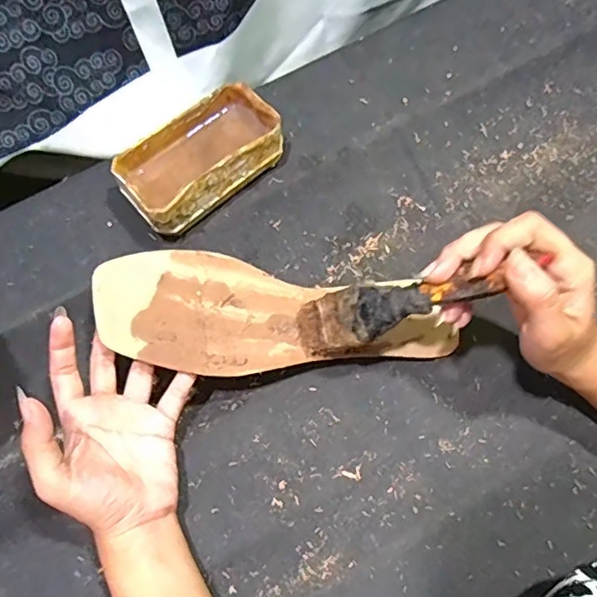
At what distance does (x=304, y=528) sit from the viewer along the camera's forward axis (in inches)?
14.19

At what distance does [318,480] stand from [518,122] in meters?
0.355

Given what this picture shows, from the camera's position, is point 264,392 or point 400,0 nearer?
point 264,392

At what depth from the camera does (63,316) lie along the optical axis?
0.352 metres

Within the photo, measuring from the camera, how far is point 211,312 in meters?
0.379

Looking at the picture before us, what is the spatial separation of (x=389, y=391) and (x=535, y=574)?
5.70 inches

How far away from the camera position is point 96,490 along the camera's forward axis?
1.011ft

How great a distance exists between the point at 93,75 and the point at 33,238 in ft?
0.609

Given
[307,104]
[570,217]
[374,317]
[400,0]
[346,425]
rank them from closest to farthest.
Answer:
1. [374,317]
2. [346,425]
3. [570,217]
4. [307,104]
5. [400,0]

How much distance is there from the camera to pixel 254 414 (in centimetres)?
39.1

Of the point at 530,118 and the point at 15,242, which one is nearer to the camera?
the point at 15,242

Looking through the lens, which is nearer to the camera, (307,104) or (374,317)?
(374,317)

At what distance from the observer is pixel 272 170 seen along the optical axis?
46.1 centimetres

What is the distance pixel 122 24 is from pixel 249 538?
1.495 ft

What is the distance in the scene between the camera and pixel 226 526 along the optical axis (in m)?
0.361

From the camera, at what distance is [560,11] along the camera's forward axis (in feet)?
1.699

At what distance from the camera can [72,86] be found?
52.3 centimetres

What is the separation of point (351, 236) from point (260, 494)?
219 millimetres

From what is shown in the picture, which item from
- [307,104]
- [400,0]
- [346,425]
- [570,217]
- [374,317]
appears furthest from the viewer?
[400,0]

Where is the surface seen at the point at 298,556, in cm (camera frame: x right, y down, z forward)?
(0.0, 16.8, 35.5)

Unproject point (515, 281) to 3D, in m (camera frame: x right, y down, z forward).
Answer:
(0.110, -0.008, 0.286)

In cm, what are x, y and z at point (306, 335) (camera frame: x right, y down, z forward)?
(0.6, 2.5, 37.8)

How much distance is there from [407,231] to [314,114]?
5.05 inches
